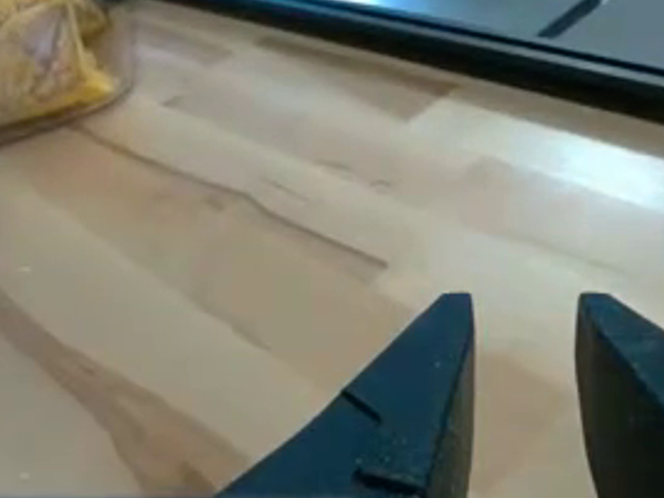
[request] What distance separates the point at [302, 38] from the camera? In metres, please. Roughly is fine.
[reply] 0.52 metres
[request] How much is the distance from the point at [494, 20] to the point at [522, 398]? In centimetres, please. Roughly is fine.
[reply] 231 centimetres
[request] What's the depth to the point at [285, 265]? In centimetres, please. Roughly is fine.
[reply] 33 centimetres
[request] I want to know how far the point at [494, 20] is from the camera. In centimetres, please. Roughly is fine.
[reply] 238 centimetres
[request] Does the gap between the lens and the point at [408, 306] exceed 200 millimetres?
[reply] yep
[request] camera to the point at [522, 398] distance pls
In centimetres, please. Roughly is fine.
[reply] 24 centimetres
